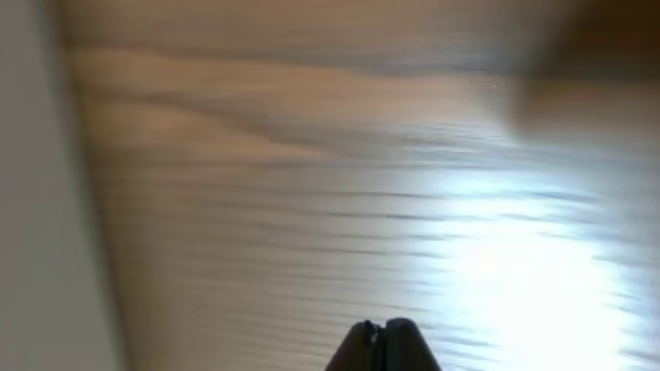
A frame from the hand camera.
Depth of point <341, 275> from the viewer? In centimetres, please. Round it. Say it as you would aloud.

Sixteen centimetres.

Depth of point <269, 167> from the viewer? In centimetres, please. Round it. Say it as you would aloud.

Fifteen centimetres.

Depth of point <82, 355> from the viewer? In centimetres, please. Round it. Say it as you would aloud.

Twenty centimetres.

